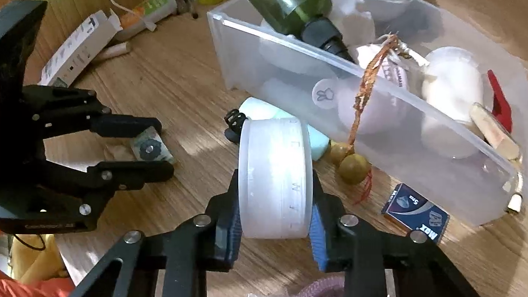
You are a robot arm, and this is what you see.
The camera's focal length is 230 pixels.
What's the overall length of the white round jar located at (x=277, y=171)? approximately 57 millimetres
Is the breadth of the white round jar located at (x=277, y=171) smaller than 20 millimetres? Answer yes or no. no
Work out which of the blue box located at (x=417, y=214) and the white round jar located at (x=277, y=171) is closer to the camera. the white round jar
